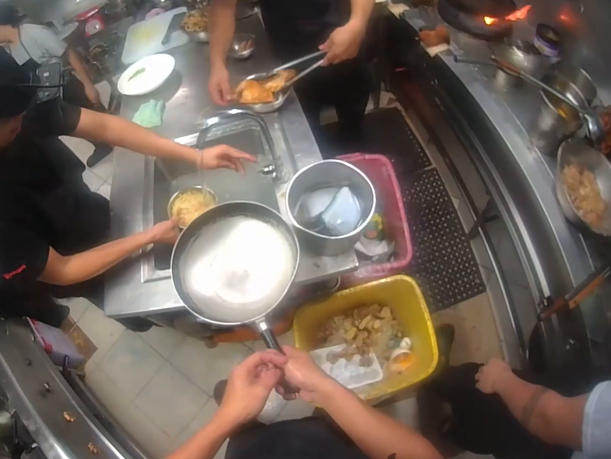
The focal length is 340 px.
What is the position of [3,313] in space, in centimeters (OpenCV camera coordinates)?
(-135.0, 45.7, 104.9)

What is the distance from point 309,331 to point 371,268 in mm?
282

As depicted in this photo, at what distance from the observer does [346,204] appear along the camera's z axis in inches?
31.12

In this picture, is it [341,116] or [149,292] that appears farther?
[341,116]

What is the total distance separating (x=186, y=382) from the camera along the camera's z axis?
4.638 ft

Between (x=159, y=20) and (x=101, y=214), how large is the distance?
3.936ft

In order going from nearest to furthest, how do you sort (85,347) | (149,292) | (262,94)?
(149,292) < (262,94) < (85,347)

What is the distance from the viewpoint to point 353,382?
1.011m

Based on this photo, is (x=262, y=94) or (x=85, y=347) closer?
(x=262, y=94)

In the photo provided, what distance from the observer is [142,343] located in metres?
1.501

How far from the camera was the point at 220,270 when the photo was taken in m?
0.798

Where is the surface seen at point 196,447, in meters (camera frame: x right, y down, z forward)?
(-0.135, 0.330, 0.402)

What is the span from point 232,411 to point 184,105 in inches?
40.85

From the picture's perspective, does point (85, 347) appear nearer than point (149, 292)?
No

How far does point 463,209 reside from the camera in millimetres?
1746

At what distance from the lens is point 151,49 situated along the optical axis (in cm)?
125.9

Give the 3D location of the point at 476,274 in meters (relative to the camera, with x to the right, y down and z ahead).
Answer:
(0.915, 0.250, 1.595)

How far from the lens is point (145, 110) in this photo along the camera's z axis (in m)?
1.070

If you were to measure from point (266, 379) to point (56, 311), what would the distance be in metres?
1.693

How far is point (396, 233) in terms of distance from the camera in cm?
119.3

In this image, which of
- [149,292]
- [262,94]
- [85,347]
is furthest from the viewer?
[85,347]

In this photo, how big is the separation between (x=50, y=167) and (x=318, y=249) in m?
0.645

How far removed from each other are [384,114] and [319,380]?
6.276 feet
